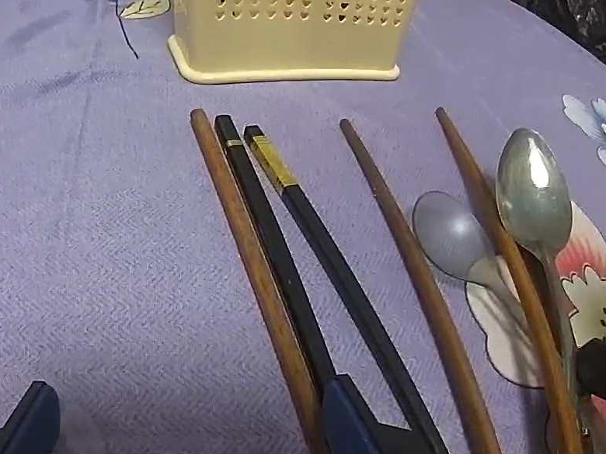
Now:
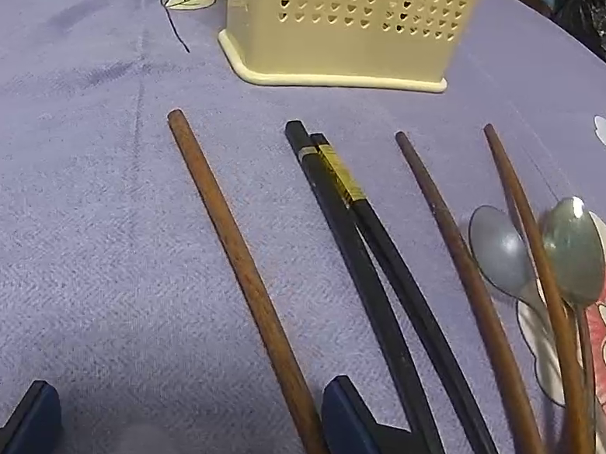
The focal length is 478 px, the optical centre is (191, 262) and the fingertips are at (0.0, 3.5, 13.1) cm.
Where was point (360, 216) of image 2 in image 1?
[293, 202]
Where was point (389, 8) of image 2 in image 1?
out of view
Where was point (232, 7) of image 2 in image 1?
[177, 11]
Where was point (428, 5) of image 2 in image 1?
out of view
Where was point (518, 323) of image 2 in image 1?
[467, 303]
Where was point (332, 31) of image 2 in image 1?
[272, 26]
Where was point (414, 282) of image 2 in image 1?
[346, 265]
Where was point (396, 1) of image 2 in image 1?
out of view
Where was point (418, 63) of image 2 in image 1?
[366, 51]
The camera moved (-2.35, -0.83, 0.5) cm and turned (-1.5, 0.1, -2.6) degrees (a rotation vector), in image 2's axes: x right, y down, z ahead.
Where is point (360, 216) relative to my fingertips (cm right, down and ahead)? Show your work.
In image 1: (293, 202)
Lens distortion: too large to triangulate
Depth ≈ 16.9 cm
Right of the camera ≈ 6.3 cm
Down from the camera ≈ -1.7 cm
Offset = (right, down, depth) − fingertips = (6.3, -1.7, 16.9) − (0.0, 3.5, 13.1) = (6.3, -5.2, 3.8) cm
Between the fingers? no
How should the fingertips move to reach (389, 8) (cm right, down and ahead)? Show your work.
In image 1: out of view, so can't triangulate
Depth ≈ 19.8 cm
Right of the camera ≈ 9.8 cm
Down from the camera ≈ -12.6 cm
Offset = (right, down, depth) − fingertips = (9.8, -12.6, 19.8) − (0.0, 3.5, 13.1) = (9.8, -16.1, 6.7) cm
Between the fingers? no
